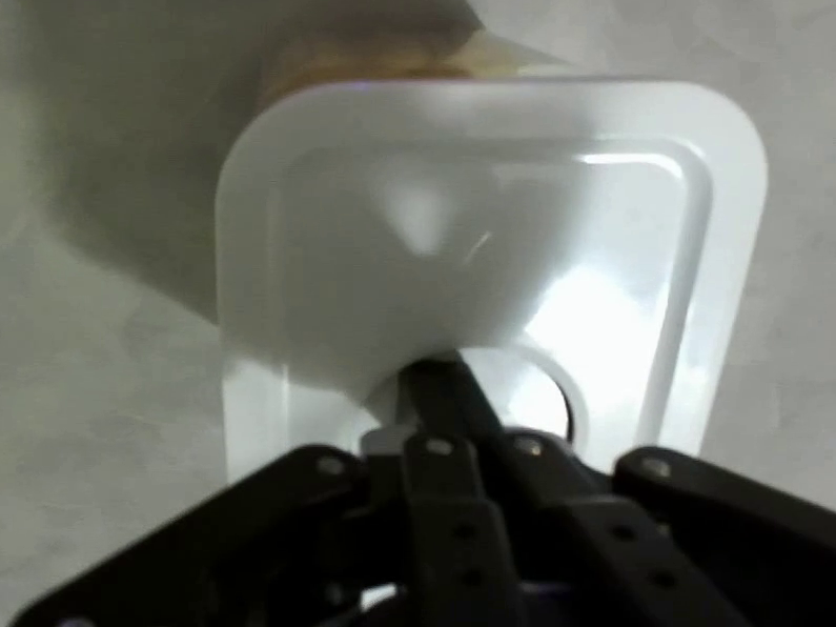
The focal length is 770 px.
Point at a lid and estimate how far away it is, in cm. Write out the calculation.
Location: (357, 228)
Edges: (217, 284), (748, 266)
Size in the image = sqrt((748 - 217)^2 + (284 - 266)^2) = 531 px
Actual size: about 11.1 cm
Distance from the camera = focal length * actual size / size in the image = 770 * 11.1 / 531 = 16.1 cm
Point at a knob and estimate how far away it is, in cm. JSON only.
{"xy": [524, 391], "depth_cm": 17.4}
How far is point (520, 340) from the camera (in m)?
0.168
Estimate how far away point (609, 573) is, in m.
0.090
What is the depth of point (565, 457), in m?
0.125
